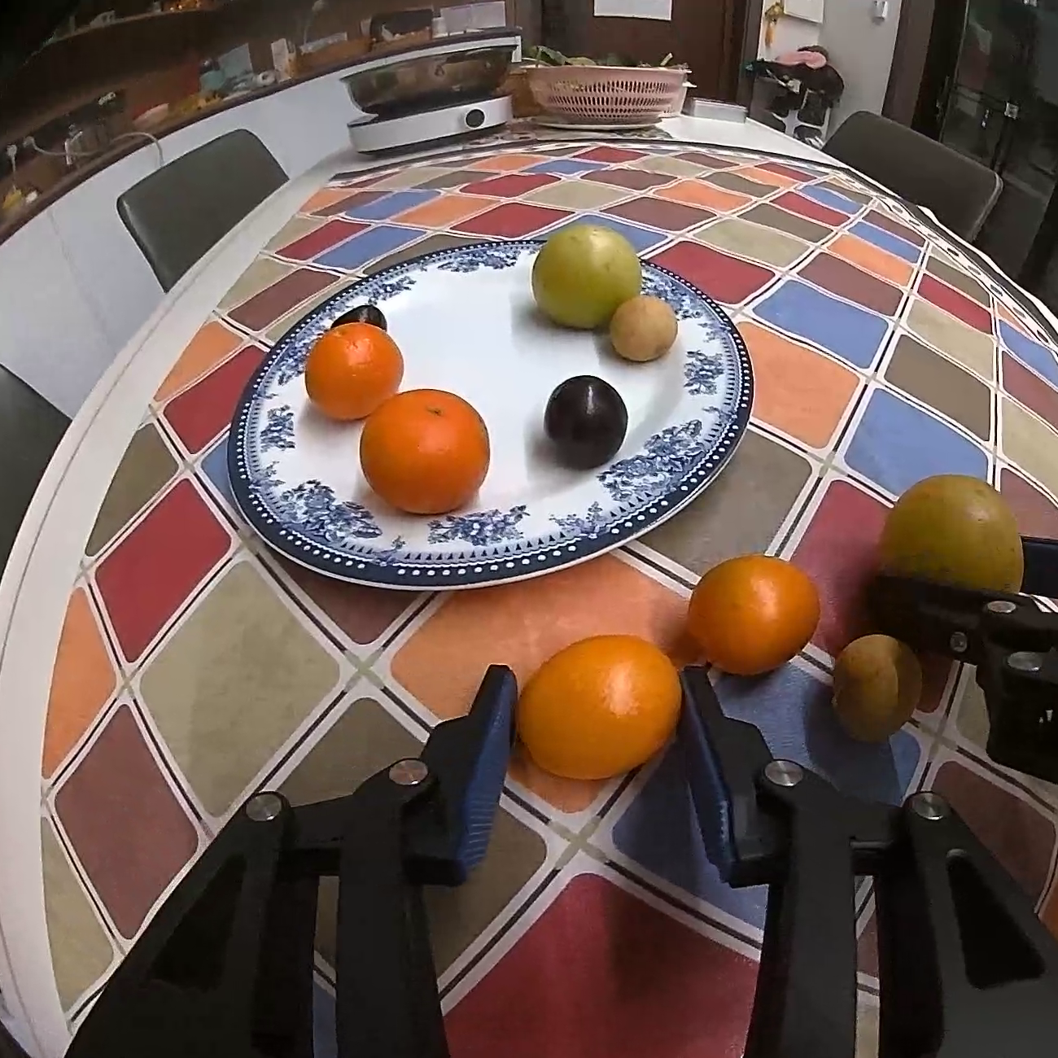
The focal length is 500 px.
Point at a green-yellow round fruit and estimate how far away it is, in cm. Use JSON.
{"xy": [587, 275], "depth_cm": 18.5}
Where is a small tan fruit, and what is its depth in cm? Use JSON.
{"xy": [642, 328], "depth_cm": 18.5}
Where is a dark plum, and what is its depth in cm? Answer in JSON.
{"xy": [585, 421], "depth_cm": 15.2}
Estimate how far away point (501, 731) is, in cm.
10.2
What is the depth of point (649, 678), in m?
0.106
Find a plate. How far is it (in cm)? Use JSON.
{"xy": [406, 562], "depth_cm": 13.4}
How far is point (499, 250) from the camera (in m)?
0.243
